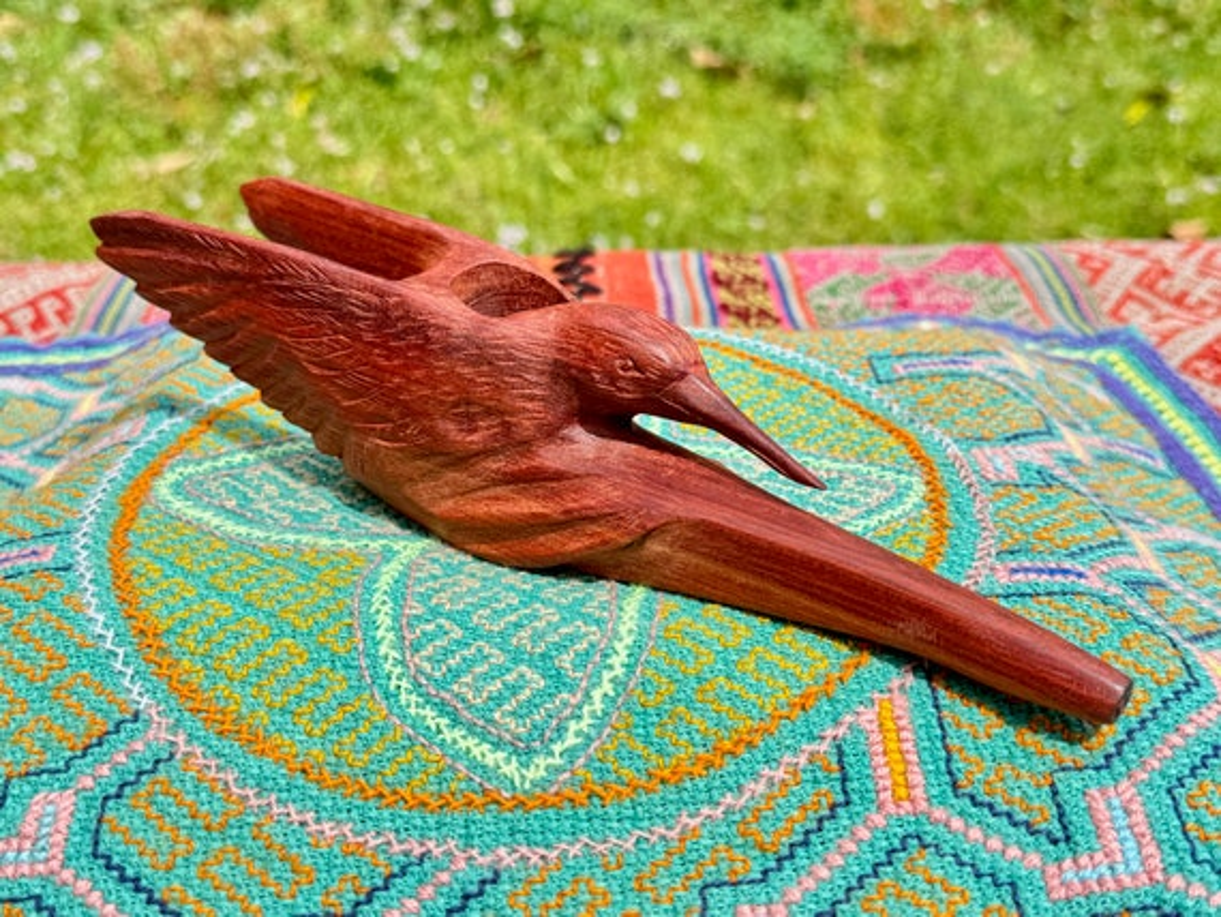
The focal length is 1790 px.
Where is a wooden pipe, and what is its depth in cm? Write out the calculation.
Position in the image: (547, 427)
Opposite edges: (93, 221), (1112, 710)
Size in pixels = √((1112 − 93)² + (710 − 221)²) = 1130 px
True size ≈ 17.6 cm
Depth = focal length × true size ÷ size in pixels = 1790 × 17.6 ÷ 1130 = 27.9 cm
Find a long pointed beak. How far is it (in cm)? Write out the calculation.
Position in the image: (729, 425)
Opposite edges: (669, 386), (825, 487)
Size in pixels = √((825 − 669)² + (487 − 386)²) = 186 px
True size ≈ 2.8 cm
Depth = focal length × true size ÷ size in pixels = 1790 × 2.8 ÷ 186 = 26.9 cm
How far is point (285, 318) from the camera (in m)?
0.282
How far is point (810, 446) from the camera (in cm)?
33.4
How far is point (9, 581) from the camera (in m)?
0.285
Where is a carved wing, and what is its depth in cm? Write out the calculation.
Position in the image: (285, 320)
Opposite edges: (93, 226), (405, 380)
Size in pixels = √((405 − 93)² + (380 − 226)²) = 348 px
True size ≈ 5.5 cm
Depth = focal length × true size ÷ size in pixels = 1790 × 5.5 ÷ 348 = 28.3 cm
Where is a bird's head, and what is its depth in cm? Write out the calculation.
Position in the image: (656, 378)
Opposite edges: (564, 324), (821, 483)
Size in pixels = √((821 − 564)² + (483 − 324)²) = 302 px
True size ≈ 4.6 cm
Depth = focal length × true size ÷ size in pixels = 1790 × 4.6 ÷ 302 = 27.3 cm
